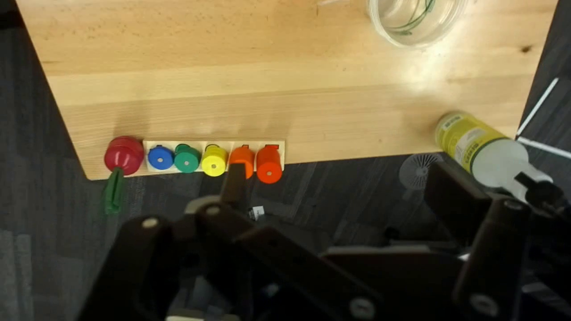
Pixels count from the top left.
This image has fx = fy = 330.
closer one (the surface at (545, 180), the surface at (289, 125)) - The surface at (545, 180).
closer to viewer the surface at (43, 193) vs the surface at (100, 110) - The surface at (100, 110).
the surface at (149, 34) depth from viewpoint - 44 centimetres.
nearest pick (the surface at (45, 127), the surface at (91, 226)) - The surface at (45, 127).
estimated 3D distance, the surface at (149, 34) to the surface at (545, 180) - 51 centimetres.
